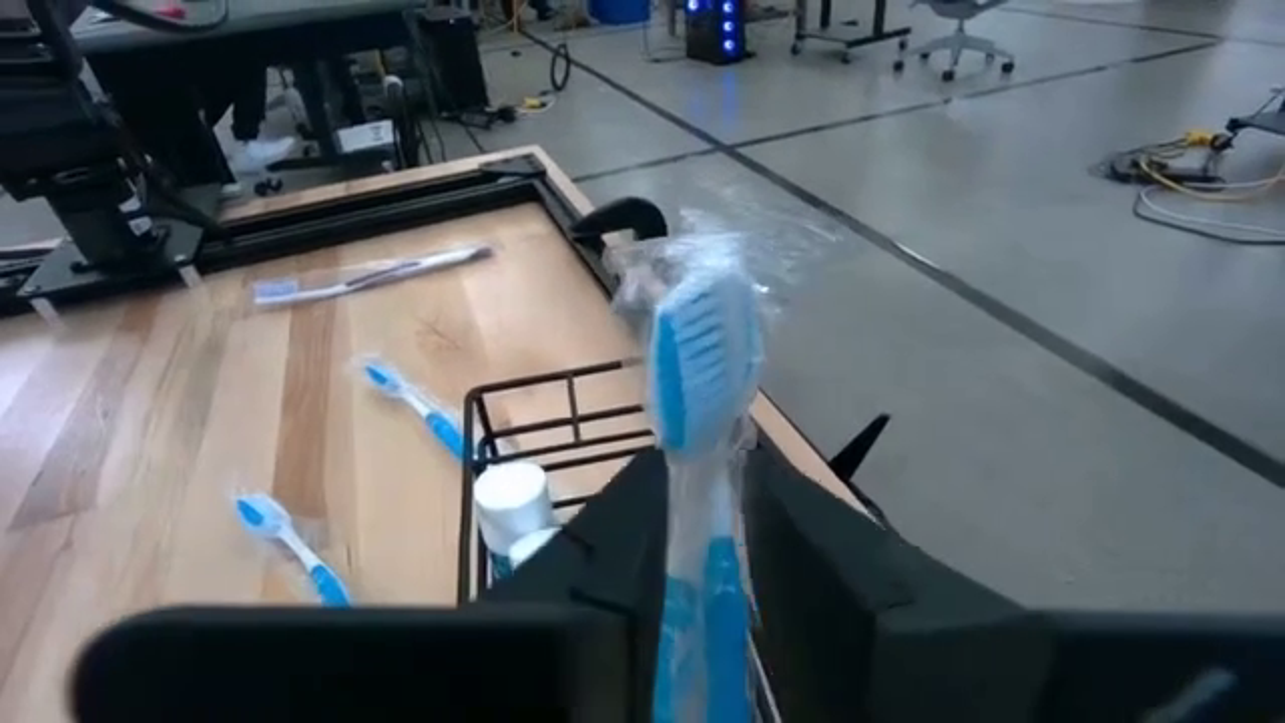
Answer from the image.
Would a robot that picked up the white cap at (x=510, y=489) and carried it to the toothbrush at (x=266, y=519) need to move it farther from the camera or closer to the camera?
Farther
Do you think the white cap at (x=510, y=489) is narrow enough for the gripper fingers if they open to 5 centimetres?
Yes
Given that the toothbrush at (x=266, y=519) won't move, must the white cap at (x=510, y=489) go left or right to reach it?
Left
